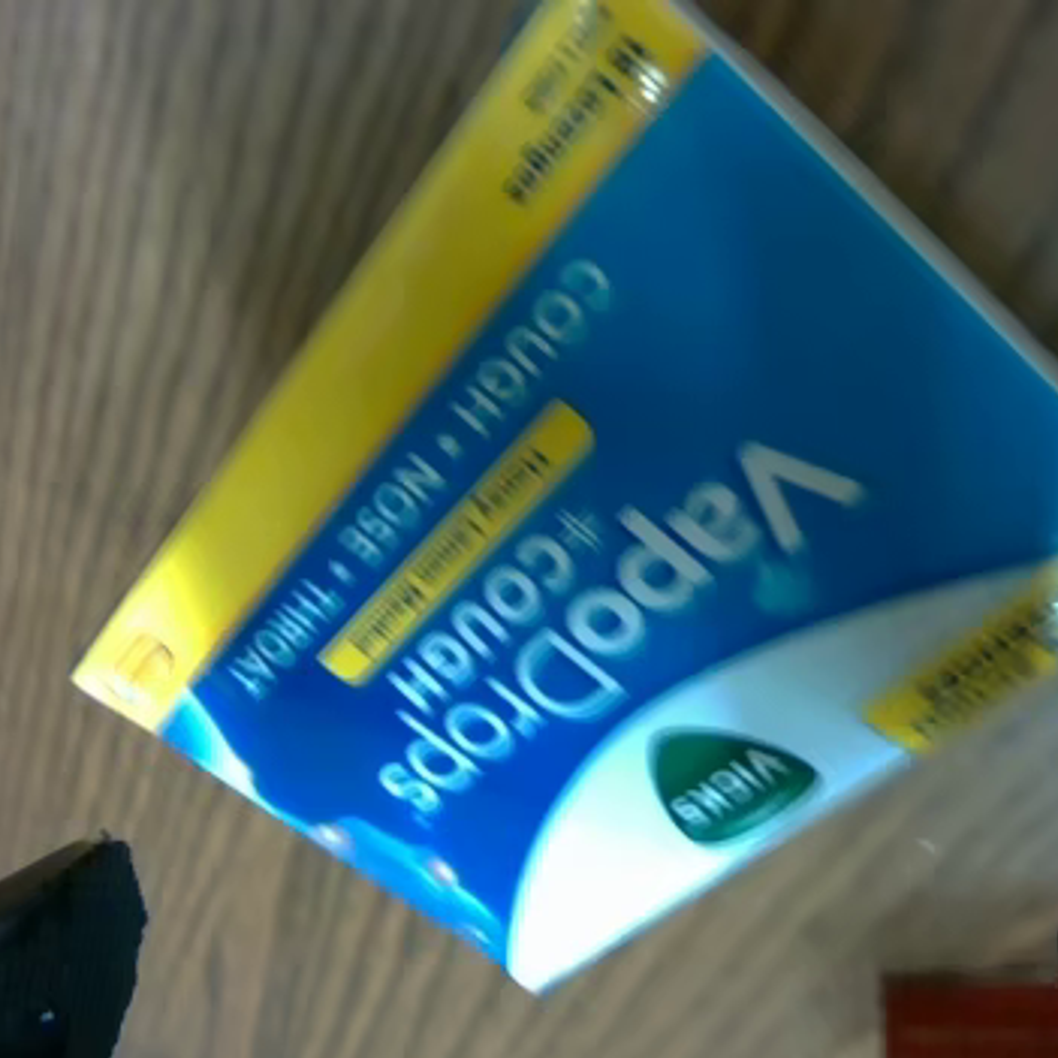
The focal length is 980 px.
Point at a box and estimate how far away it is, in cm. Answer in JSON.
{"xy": [673, 507], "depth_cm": 10.0}
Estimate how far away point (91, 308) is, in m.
0.134
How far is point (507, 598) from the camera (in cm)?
11.0
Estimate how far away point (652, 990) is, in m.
0.188
